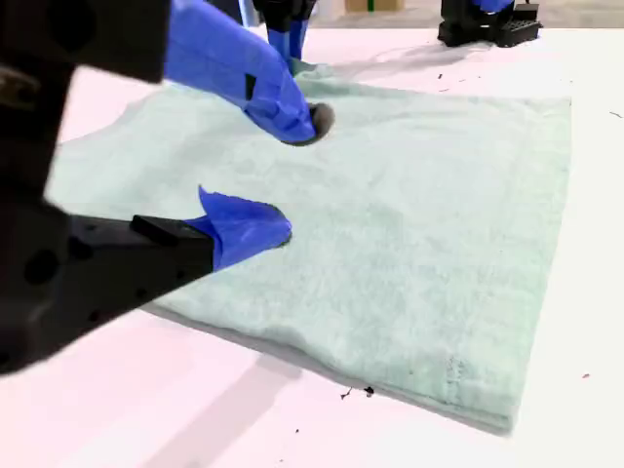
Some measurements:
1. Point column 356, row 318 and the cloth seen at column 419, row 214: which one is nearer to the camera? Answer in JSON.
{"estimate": "point column 356, row 318"}
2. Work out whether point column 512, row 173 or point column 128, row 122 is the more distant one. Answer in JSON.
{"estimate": "point column 128, row 122"}
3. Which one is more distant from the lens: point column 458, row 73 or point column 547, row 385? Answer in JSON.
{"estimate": "point column 458, row 73"}
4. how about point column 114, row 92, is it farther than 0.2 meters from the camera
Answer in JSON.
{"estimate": true}
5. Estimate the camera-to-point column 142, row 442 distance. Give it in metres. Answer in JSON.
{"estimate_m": 0.116}
